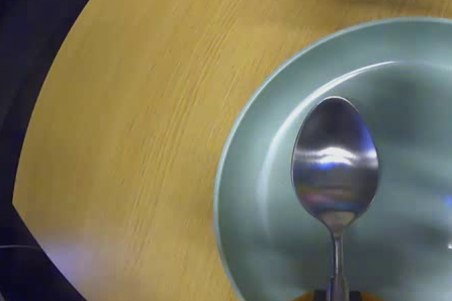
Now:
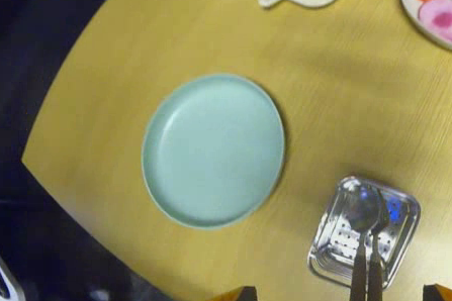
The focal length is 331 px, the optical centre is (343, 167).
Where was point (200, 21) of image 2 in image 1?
out of view
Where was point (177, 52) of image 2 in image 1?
out of view
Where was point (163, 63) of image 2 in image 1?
[240, 13]
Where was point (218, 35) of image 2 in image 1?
out of view
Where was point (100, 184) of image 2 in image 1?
[131, 258]
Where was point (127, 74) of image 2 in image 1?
[165, 43]
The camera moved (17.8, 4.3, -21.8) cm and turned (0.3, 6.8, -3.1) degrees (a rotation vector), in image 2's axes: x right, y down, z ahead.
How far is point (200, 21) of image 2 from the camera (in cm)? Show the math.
Match in image 1: out of view, so can't triangulate
Estimated depth ≈ 43.5 cm
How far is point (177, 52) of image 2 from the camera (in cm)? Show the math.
Match in image 1: out of view, so can't triangulate
Estimated depth ≈ 42.9 cm
